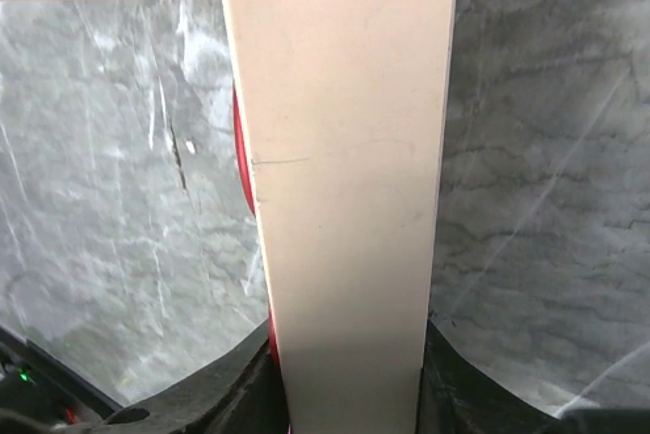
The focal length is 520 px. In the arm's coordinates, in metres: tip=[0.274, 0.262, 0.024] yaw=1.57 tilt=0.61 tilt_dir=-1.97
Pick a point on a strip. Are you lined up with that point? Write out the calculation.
Strip: at (340, 29)
Where the gripper would land if lowered straight down: (377, 295)
Offset right in the picture ≈ 0.024 m, after correcting for the viewing angle (in raw pixels, the point is left of the landing spot)
Offset up in the picture ≈ 0.088 m
Picture right, in the arm's axes = (cos(yaw), sin(yaw)) = (cos(1.57), sin(1.57)) = (0.001, 1.000)
Picture up, in the arm's axes = (-sin(yaw), cos(yaw)) = (-1.000, 0.001)
Move = offset right × picture right + offset up × picture up = 0.024 × (0.001, 1.000) + 0.088 × (-1.000, 0.001) = (-0.088, 0.024) m
Target = tip + move = (0.274, 0.262) + (-0.088, 0.024) = (0.186, 0.286) m
Distance to move = √((-0.088)² + 0.024²) = 0.091 m
Lined up (within 0.02 m)? 0.091 ≥ 0.02, so no
